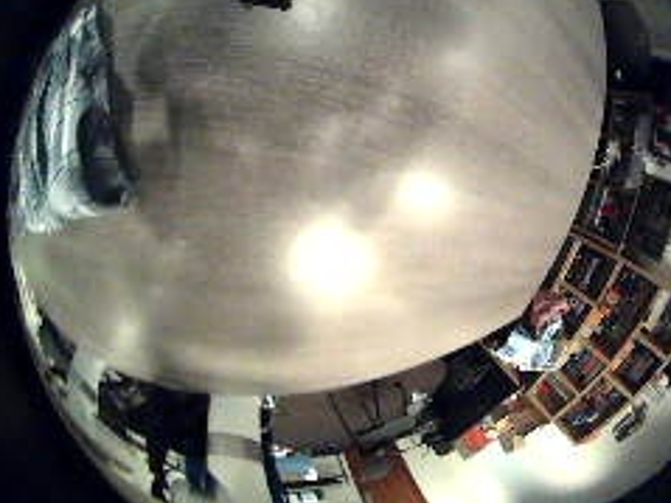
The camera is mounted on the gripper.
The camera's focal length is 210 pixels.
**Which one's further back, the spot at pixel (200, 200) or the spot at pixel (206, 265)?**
the spot at pixel (206, 265)

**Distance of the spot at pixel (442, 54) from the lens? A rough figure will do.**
4in

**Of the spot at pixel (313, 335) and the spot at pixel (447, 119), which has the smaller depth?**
the spot at pixel (447, 119)

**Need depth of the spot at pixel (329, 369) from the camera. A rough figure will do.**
10in

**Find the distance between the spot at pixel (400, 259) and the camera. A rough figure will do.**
7in

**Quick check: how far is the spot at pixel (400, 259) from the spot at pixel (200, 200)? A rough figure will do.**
7in

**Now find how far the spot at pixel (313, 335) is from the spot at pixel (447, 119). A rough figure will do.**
9in

